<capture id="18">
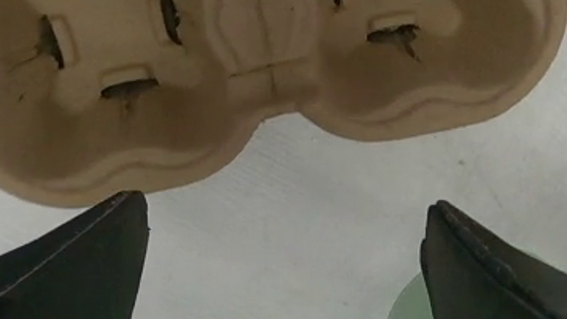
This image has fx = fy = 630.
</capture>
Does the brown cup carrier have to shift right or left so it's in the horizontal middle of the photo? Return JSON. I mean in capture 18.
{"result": "right"}
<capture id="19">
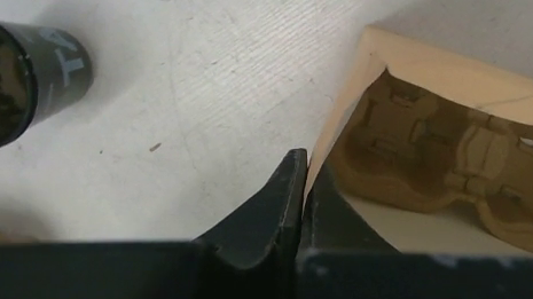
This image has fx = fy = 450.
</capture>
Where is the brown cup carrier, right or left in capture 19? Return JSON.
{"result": "right"}
